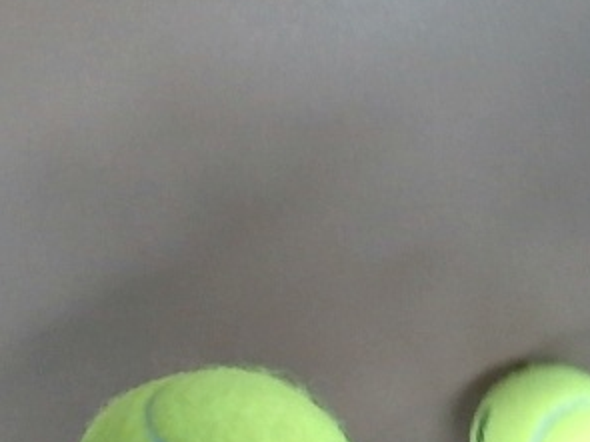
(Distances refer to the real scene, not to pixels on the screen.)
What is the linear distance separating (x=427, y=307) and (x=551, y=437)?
0.247ft

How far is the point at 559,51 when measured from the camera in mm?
324

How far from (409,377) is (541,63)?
149 millimetres

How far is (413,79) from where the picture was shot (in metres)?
0.327

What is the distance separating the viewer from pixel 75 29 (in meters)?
0.323

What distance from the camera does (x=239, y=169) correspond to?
33.6cm

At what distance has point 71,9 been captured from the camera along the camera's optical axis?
12.67 inches

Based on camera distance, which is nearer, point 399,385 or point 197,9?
point 197,9

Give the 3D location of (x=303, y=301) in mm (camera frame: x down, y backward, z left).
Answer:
(36, -349, -3)

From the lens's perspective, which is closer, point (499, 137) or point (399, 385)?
point (499, 137)

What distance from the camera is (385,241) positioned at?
1.124ft

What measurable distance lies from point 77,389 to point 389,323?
0.148 m

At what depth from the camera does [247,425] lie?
0.149m

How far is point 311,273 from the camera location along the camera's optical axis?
0.346m

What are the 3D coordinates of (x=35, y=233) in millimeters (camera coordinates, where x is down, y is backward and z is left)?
(5, -343, 117)

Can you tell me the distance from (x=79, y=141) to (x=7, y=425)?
14.2cm

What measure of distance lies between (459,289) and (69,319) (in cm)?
17.7

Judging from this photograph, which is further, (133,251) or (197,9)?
(133,251)

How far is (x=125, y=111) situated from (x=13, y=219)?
0.234ft

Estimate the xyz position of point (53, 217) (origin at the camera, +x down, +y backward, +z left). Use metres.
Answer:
(-0.002, -0.341, 0.108)

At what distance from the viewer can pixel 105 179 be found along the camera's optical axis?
1.107ft
